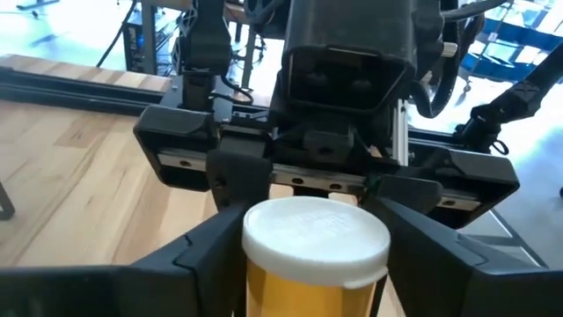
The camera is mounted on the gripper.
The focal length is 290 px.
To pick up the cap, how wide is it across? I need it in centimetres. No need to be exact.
4 cm.
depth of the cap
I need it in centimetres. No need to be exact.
8 cm.
